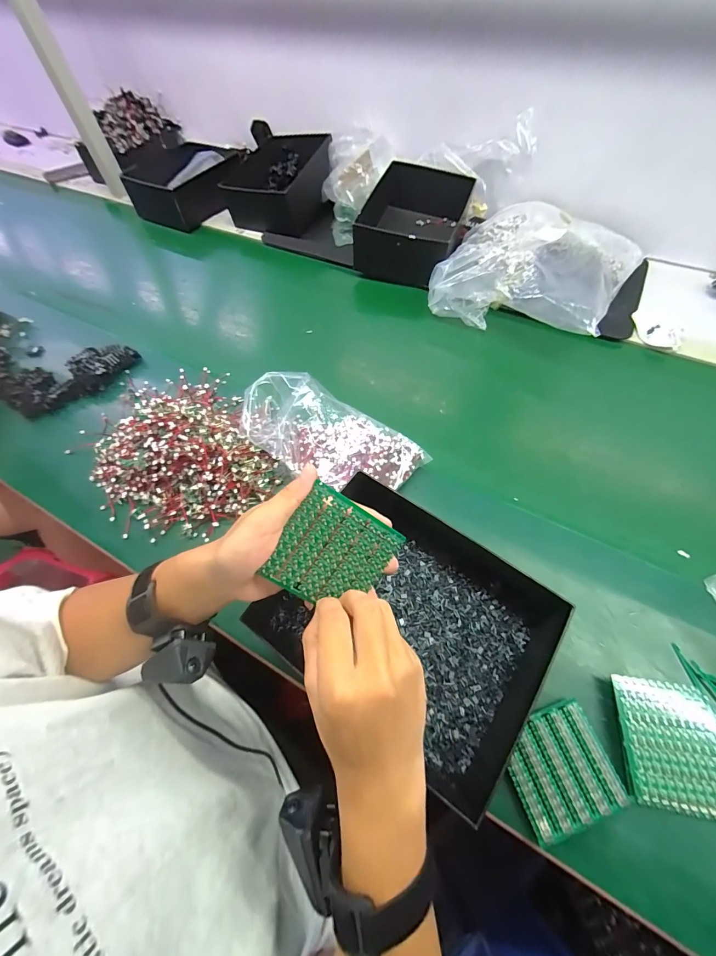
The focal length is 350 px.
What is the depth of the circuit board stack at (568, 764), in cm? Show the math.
Edge pixels: (531, 713), (589, 825)
Physical size: about 11.3 cm
Size in the image = sqrt((589 - 531)^2 + (825 - 713)^2) = 126 px
Distance = focal length * physical size / size in the image = 350 * 11.3 / 126 = 31.4 cm
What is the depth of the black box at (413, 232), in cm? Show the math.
Edge pixels: (424, 166), (393, 283)
Physical size: about 24.8 cm
Size in the image = sqrt((424 - 393)^2 + (283 - 166)^2) = 121 px
Distance = focal length * physical size / size in the image = 350 * 24.8 / 121 = 71.7 cm
